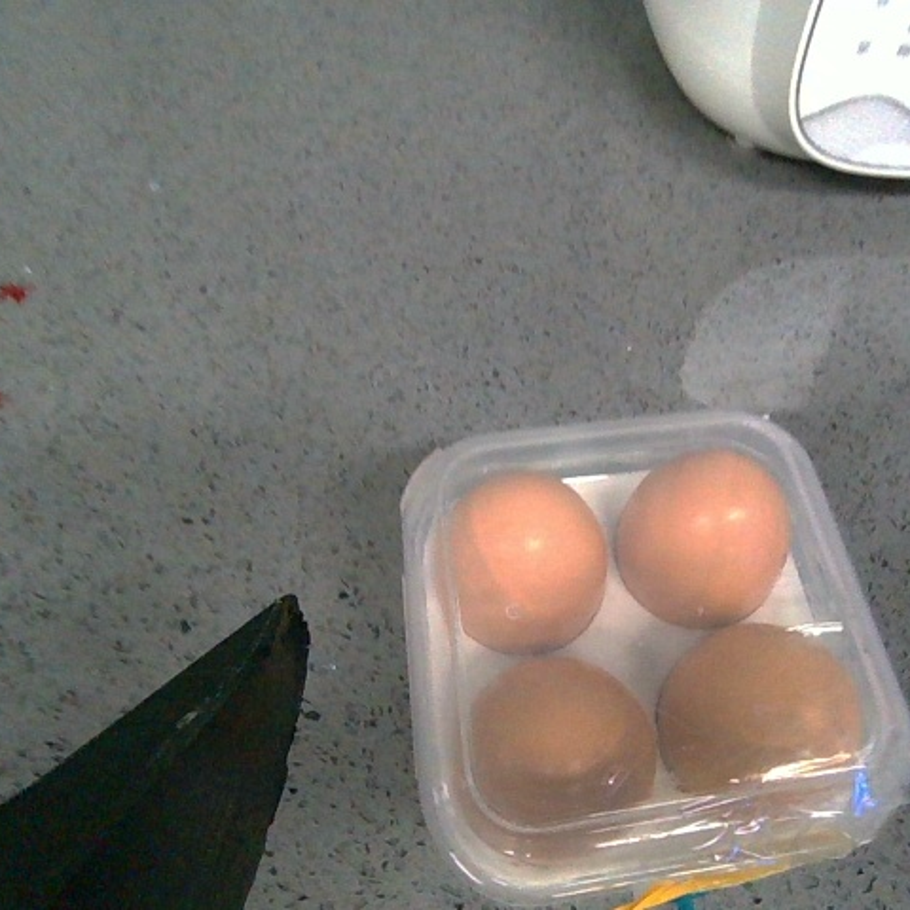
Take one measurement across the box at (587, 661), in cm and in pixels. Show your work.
Physical span ~ 9.8 cm
Opposite edges: (411, 680), (877, 632)
Apparent span = sqrt((877 - 411)**2 + (680 - 632)**2) = 468 px
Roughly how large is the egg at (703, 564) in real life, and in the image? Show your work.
Physical span ~ 4.1 cm
Opposite edges: (703, 452), (703, 626)
Apparent span = 626 - 452 = 174 px
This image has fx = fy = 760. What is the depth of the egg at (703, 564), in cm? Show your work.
Depth = focal length * physical span / apparent span = 760 * 4.1 / 174 = 17.9 cm
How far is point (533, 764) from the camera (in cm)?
14.1
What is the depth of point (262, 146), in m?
0.325
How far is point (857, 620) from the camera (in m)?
0.159
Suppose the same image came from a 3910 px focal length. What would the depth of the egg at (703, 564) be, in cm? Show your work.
Depth = focal length * physical span / apparent span = 3910 * 4.1 / 174 = 92.1 cm
